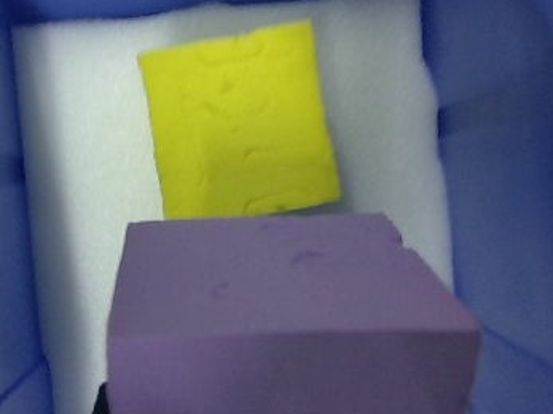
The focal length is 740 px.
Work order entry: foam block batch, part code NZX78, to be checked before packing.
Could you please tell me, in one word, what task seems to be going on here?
Sorting
Along the viewing direction, how far away is the surface at (475, 88)? Reply in plain English.
The surface at (475, 88) sits 10.4 inches from the camera.
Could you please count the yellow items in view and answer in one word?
One
Depth order question: does the surface at (222, 187) come after the surface at (437, 301) going away from the camera?
yes
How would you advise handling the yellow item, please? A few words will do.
Grip it gently by its sides.
Please give distance of the surface at (410, 32) from the surface at (13, 101). Reply in plain English.
From the surface at (410, 32) to the surface at (13, 101) it is 6.5 inches.
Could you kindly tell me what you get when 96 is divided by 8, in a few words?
It is twelve.
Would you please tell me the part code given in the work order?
The part code is NZX78.
hey which is further back, the purple block located at (292, 378) or the yellow block located at (239, 139)
Reply in plain English.
Measured from the camera, the farther of the purple block located at (292, 378) and the yellow block located at (239, 139) is the yellow block.
